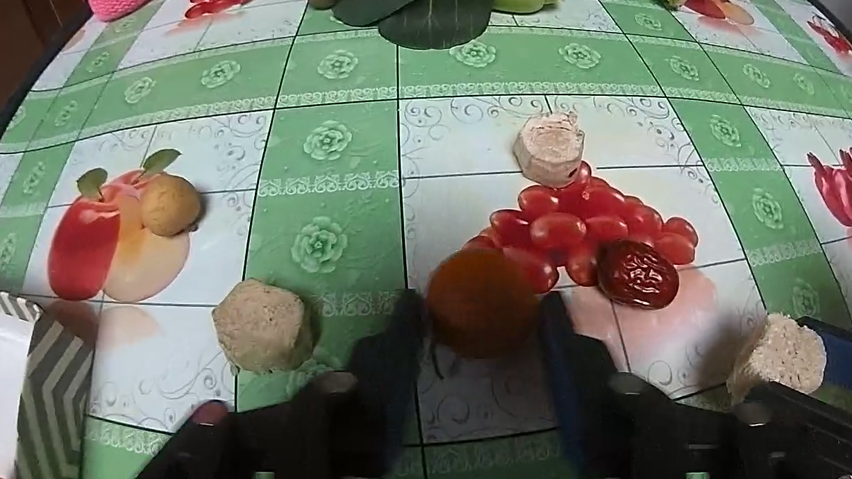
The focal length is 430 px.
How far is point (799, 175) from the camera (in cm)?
18.6
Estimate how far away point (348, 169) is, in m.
0.161
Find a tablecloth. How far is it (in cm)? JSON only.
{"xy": [344, 82], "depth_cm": 19.0}
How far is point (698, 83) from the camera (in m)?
0.219
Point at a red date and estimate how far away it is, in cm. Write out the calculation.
Position in the image: (639, 275)
Edges: (631, 306), (643, 242)
Apparent span = sqrt((643 - 631)^2 + (306 - 242)^2) = 65 px
Real span: about 2.1 cm
Distance from the camera = focal length * real span / apparent span = 430 * 2.1 / 65 = 13.9 cm
